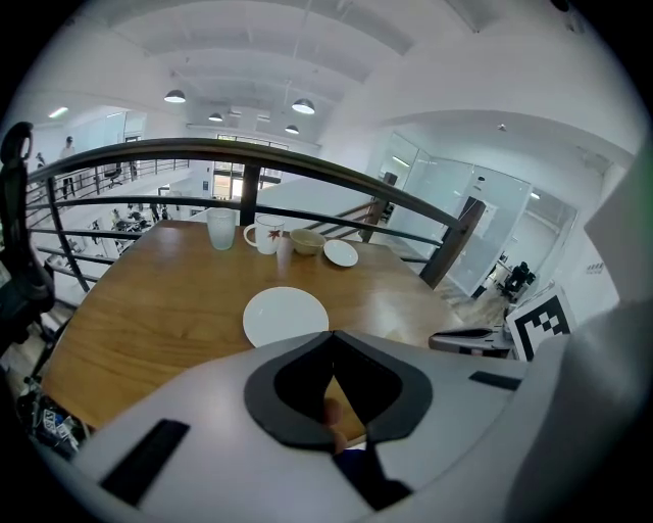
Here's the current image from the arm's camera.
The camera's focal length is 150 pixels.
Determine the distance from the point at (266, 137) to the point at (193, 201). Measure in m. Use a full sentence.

Taking depth into account, the point at (266, 137) and the point at (193, 201) are 4.72 m apart.

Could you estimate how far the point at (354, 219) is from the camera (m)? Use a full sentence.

The distance between the lens and the point at (354, 219) is 2.41 m.

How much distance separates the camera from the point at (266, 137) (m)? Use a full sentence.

Measured from the camera, the point at (266, 137) is 3.54 m away.

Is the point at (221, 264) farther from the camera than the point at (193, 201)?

Nope.

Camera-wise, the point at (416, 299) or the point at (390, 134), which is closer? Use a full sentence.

Depth-wise, of the point at (416, 299) and the point at (390, 134), the nearer is the point at (416, 299).

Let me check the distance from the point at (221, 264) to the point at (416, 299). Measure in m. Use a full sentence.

The 3D distance between the point at (221, 264) and the point at (416, 299) comes to 0.56 m.

